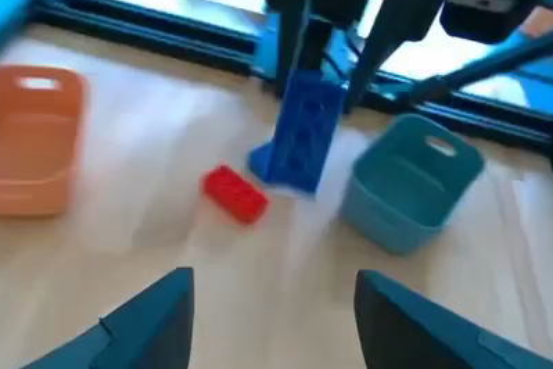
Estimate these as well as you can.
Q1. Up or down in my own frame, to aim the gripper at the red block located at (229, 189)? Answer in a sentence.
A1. In gripper coordinates, pointing straight at the red block located at (229, 189) requires the gripper to move down.

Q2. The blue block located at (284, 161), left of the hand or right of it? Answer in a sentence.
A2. The answer is right.

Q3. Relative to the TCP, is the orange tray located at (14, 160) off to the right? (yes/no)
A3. no

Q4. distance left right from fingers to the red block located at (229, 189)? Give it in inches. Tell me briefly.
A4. Close to 0.7 in left.

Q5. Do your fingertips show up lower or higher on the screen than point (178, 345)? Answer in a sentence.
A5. In the 2D image, the fingertips appear higher than point (178, 345).

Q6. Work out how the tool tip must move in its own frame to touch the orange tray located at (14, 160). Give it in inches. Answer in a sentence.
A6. Go 9.2 in left, 1.9 in down and 13.4 in forward.

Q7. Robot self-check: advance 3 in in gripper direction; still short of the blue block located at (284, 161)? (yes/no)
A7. yes

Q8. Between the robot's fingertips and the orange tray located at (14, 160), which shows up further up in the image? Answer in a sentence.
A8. In the image, the orange tray located at (14, 160) appears further up.

